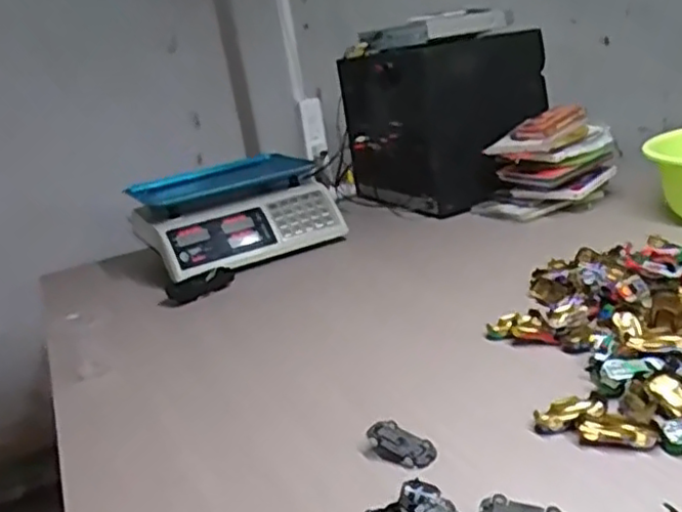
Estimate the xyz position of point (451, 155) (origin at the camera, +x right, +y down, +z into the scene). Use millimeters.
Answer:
(206, -188, 1291)

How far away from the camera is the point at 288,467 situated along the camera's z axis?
114.3 centimetres

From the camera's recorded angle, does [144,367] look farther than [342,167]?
No

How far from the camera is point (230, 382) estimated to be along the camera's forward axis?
3.545ft

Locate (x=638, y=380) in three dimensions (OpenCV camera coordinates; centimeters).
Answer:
(27.3, 11.4, 63.4)

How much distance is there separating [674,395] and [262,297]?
0.696 meters

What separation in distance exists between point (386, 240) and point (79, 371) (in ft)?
1.980

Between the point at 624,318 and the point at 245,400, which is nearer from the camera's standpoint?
the point at 624,318

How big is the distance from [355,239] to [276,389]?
321 mm

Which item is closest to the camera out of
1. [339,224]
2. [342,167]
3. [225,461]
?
[225,461]

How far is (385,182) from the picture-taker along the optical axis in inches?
56.07

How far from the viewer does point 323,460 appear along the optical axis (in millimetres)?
1156

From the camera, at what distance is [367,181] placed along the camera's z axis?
1494 millimetres

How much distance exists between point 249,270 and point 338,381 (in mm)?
240

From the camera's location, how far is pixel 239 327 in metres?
1.117

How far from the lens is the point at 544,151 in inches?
46.03

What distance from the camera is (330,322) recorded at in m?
1.153

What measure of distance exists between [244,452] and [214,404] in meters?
0.104

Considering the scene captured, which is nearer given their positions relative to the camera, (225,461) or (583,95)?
(225,461)

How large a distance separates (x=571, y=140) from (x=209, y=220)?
637mm

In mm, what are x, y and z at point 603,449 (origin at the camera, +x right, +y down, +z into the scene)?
(218, 160, 574)

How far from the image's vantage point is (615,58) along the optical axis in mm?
2363

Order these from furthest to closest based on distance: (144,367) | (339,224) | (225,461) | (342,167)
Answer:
1. (342,167)
2. (339,224)
3. (225,461)
4. (144,367)
